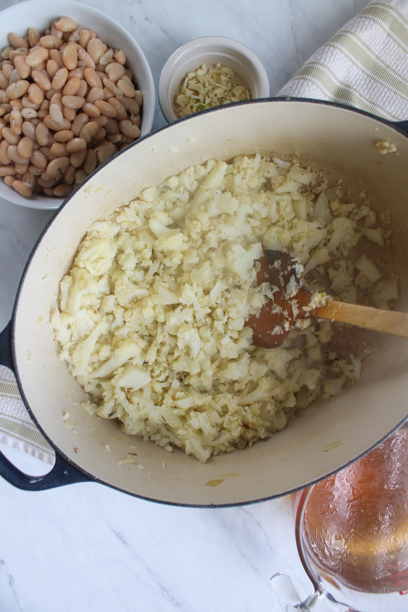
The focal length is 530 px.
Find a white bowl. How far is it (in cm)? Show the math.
Position in the image: (209, 58)
Edges: (161, 76), (258, 61)
Size in pixels = sqrt((258 - 161)**2 + (76 - 61)**2) = 98 px
Real size ~ 8.3 cm
Distance from the camera = focal length * real size / size in pixels = 530 * 8.3 / 98 = 44.9 cm
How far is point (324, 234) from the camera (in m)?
0.430
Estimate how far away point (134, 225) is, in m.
0.421
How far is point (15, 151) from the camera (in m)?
0.423
